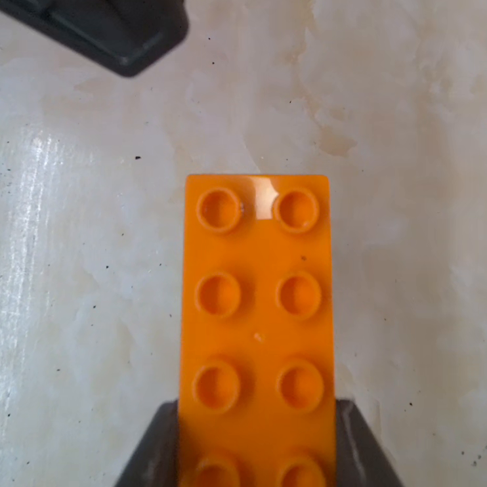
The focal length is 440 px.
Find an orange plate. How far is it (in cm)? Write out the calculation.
Location: (258, 360)
Opposite edges: (181, 347), (333, 347)
Size in the image = 333 - 181 = 152 px
Actual size ≈ 3.0 cm
Depth = focal length * actual size / size in the image = 440 * 3.0 / 152 = 8.7 cm
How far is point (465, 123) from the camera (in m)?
0.25
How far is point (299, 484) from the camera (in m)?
0.08
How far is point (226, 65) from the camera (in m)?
0.25
